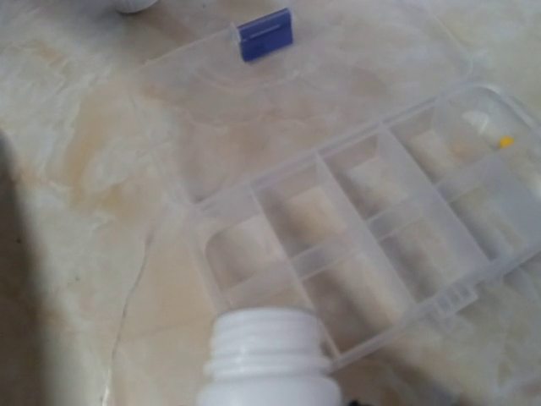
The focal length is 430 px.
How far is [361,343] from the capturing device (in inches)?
5.03

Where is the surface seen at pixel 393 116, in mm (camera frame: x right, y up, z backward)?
(51, 35, -168)

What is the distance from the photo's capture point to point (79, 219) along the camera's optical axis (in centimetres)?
16.9

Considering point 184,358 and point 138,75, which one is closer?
point 184,358

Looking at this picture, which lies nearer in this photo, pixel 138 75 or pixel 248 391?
pixel 248 391

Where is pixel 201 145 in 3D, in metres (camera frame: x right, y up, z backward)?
(-0.027, 0.024, -0.177)

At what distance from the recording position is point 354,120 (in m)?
0.170

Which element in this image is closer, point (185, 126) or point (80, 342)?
point (80, 342)

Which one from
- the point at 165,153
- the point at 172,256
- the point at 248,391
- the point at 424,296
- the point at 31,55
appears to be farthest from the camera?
the point at 31,55

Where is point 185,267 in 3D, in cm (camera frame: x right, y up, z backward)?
(-2.9, -2.3, -15.1)

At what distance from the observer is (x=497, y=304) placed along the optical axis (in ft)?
0.412

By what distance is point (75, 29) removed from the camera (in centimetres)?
24.2

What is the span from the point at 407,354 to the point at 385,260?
3.1cm

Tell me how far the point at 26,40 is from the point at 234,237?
0.209 m

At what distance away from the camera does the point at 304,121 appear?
17.4 cm

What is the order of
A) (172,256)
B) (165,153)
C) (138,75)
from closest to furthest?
(172,256) → (165,153) → (138,75)

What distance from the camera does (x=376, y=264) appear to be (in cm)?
13.9

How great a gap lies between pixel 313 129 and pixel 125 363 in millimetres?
112

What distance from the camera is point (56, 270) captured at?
0.159m

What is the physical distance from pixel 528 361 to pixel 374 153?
9.0 centimetres

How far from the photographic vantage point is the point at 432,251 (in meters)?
0.138

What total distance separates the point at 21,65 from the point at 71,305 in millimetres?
167

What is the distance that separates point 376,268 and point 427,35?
0.119 m
